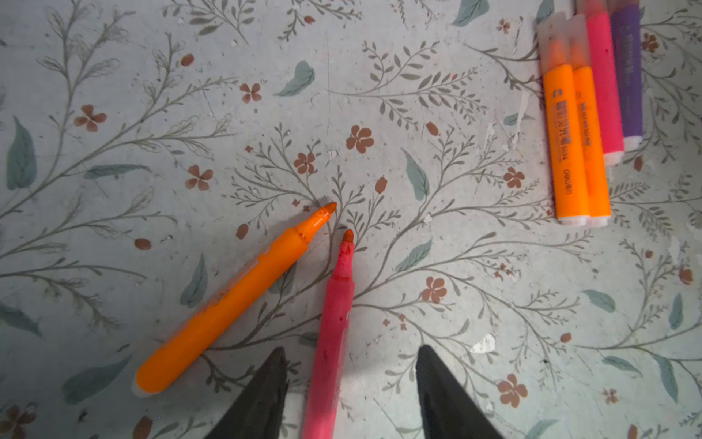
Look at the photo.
[request] In terms of distance from the camera, is the pen cap located at (554, 44) closer or farther than the orange pen located at (159, 371)?
(A) closer
(B) farther
[reply] (B) farther
[request] To get to the red pen located at (323, 397), does the pen cap located at (554, 44) need to travel up or down in the frame?
(A) down
(B) up
[reply] (A) down
[request] left or right: which way does the pen cap located at (554, 44) go to reach the red pen located at (323, 397)?
(A) right
(B) left
[reply] (B) left
[request] To end up at the red pen located at (323, 397), should the orange pen located at (159, 371) be nudged left or right?
(A) right
(B) left
[reply] (A) right
[request] Which vertical direction in the frame gets the pen cap located at (554, 44) over to the orange pen located at (159, 371)?
(A) up
(B) down
[reply] (B) down
[request] Can you confirm whether the orange pen located at (159, 371) is narrower than 3.6 cm?
(A) No
(B) Yes
[reply] (B) Yes
